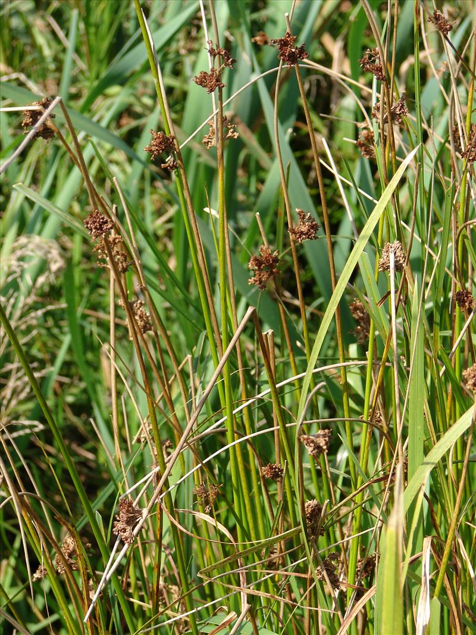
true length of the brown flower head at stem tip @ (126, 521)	29 millimeters
